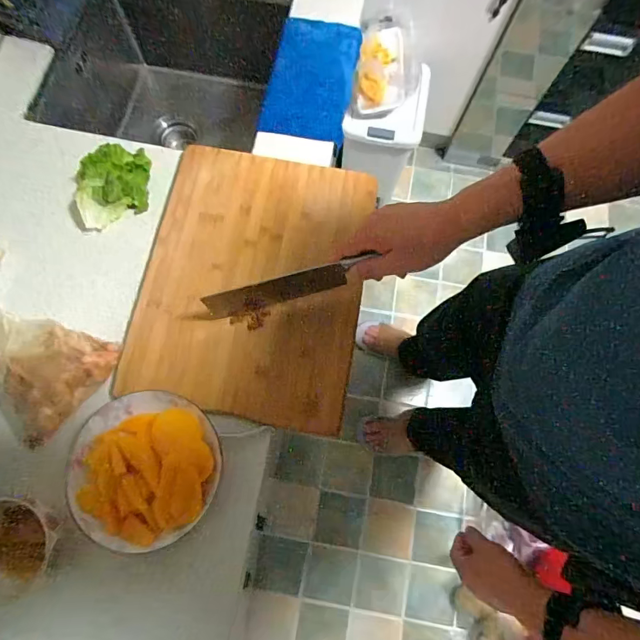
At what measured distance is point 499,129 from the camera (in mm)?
1651

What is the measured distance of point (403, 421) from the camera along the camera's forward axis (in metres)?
1.302

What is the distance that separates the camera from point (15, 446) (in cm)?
52.9

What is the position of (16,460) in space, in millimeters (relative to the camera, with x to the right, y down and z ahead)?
(-386, 179, 524)

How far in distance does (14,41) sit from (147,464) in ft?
2.471

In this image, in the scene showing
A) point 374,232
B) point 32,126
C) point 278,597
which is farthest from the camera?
point 278,597

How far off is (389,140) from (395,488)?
1050 mm

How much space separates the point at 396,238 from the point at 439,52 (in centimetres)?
99.8

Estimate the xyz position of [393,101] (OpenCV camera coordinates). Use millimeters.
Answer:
(191, -569, 1073)

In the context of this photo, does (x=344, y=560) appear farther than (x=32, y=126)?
Yes

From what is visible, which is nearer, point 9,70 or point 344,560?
point 9,70

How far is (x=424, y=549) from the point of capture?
1243 millimetres

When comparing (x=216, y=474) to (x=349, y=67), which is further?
(x=349, y=67)

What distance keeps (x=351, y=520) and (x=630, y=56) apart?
150.1 centimetres

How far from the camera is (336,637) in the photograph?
118.2cm

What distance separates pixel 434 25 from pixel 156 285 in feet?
3.444

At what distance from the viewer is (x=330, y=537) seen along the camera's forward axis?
124.2 cm

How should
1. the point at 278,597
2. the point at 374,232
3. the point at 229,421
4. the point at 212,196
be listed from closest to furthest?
the point at 374,232 → the point at 229,421 → the point at 212,196 → the point at 278,597

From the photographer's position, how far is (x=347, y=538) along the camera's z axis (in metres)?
1.246

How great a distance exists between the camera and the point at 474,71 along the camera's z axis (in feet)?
4.092

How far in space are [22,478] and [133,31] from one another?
0.893 meters

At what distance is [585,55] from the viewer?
42.71 inches

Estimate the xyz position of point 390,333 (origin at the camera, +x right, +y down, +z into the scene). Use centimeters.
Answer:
(23.6, 4.4, 137.7)
